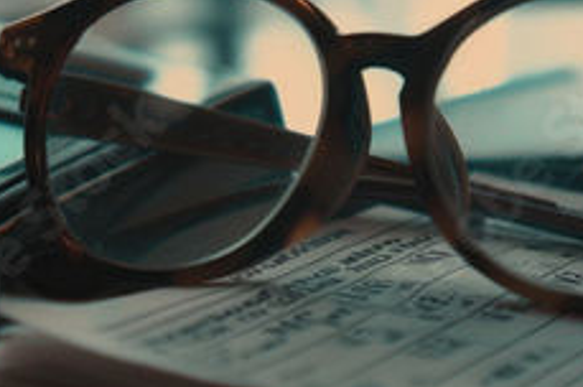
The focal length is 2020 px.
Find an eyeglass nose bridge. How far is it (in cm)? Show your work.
Location: (383, 52)
Edge pixels: (339, 49), (426, 52)
Size in pixels = sqrt((426 - 339)^2 + (52 - 49)^2) = 87 px
Physical size ≈ 1.4 cm
Depth = focal length * physical size / size in pixels = 2020 * 1.4 / 87 = 32.5 cm
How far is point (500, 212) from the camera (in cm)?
32.1
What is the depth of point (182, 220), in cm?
32.4
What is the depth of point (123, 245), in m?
0.316
